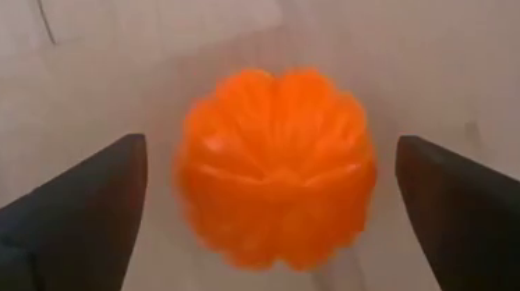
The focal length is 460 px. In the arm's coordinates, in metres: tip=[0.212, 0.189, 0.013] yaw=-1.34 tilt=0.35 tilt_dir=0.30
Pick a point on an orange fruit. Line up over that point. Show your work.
Orange fruit: pixel (276, 164)
Where the gripper would land: (284, 155)
Offset right in the picture ≈ -0.002 m
Offset up in the picture ≈ -0.001 m
Picture right, in the arm's axes = (cos(yaw), sin(yaw)) = (cos(-1.34), sin(-1.34)) = (0.229, -0.973)
Picture up, in the arm's axes = (-sin(yaw), cos(yaw)) = (0.973, 0.229)
Move = offset right * picture right + offset up * picture up = -0.002 * (0.229, -0.973) + (-0.001) * (0.973, 0.229) = (-0.001, 0.002) m
New position = tip + move = (0.212, 0.189) + (-0.001, 0.002) = (0.211, 0.191) m
Distance to move = sqrt((-0.001)^2 + 0.002^2) = 0.002 m
Lined up to begin with (within 0.02 m)? 0.002 < 0.02, so yes
